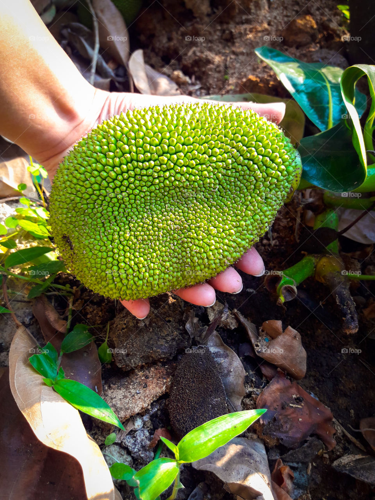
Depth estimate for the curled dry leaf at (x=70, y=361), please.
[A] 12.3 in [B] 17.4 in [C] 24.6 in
A
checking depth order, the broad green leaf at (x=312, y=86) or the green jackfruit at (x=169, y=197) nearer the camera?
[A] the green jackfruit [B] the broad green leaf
A
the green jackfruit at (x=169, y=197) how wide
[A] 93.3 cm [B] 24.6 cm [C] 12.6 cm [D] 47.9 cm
C
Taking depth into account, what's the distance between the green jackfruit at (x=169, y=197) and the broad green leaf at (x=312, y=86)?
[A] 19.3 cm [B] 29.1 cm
A
